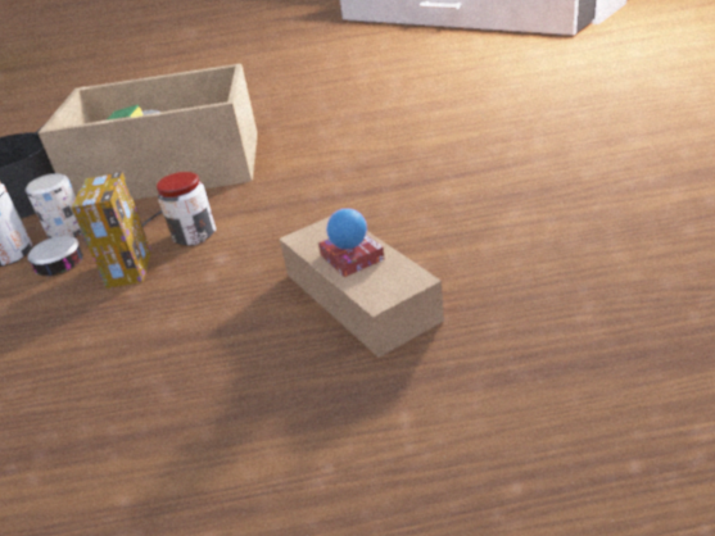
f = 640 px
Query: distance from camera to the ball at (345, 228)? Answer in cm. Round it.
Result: It's about 86 cm away.
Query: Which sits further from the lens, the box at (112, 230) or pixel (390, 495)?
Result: The box at (112, 230), it's more distant.
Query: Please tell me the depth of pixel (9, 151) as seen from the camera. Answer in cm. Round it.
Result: About 143 cm.
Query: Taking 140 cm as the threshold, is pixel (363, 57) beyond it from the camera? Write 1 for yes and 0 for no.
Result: 1
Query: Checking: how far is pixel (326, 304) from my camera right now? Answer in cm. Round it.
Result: I'd say 93 cm.
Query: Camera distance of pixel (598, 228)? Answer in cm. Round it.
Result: Somewhere near 103 cm.
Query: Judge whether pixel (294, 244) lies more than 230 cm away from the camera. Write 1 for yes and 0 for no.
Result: 0
